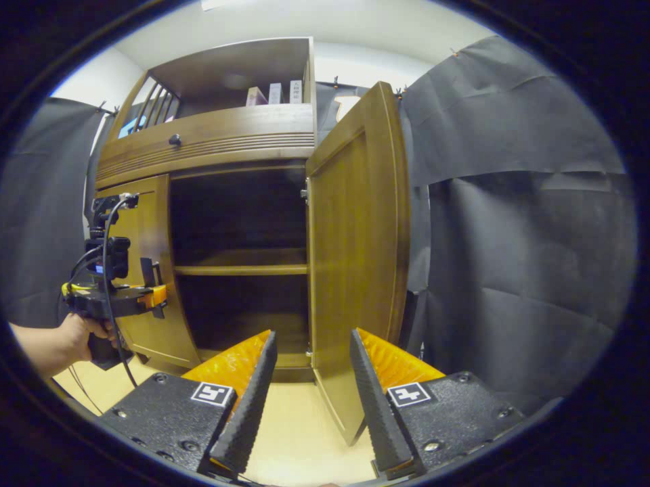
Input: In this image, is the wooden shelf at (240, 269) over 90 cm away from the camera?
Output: no
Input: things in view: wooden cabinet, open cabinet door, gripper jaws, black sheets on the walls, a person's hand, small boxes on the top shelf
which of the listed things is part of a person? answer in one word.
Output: hand
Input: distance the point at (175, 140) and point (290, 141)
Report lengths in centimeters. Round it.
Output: 26 cm
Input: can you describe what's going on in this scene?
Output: a wooden cabinet stands against the wall with its right door swung open, showing empty-looking shelves inside. a hand on the left holds a handheld gripper device with cables near the other door, while a pair of black and orange gripper jaws points in from the bottom. dark sheets hang on the walls around it, and a few small boxes sit on the cabinet's upper shelf.
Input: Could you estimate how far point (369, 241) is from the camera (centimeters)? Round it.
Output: 16 cm
